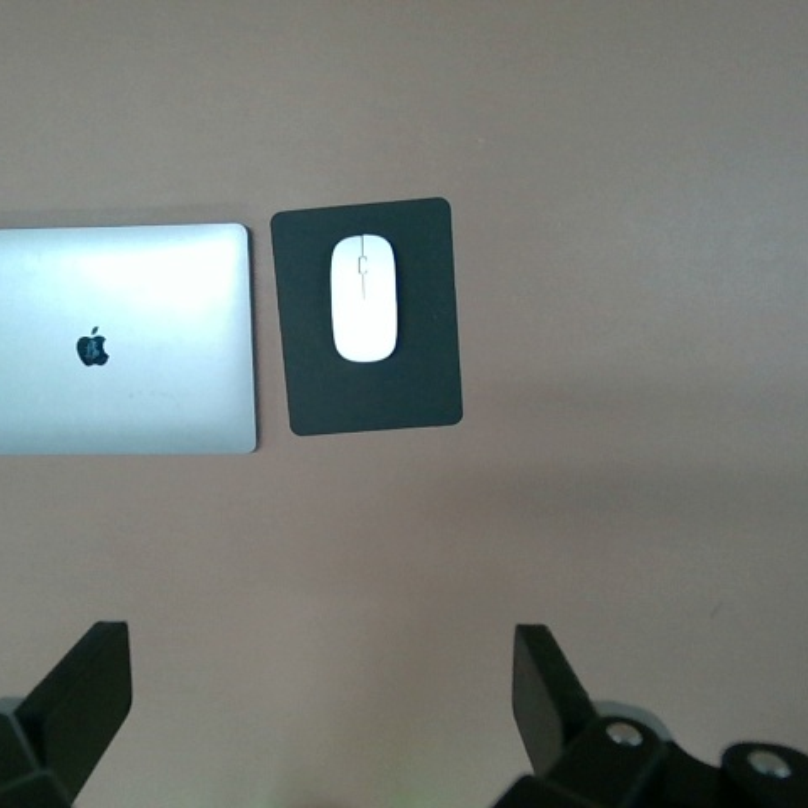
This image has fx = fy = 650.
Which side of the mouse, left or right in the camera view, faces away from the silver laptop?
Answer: right
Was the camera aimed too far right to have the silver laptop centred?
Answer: yes
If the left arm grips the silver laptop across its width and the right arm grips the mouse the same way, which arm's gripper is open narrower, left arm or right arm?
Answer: right arm
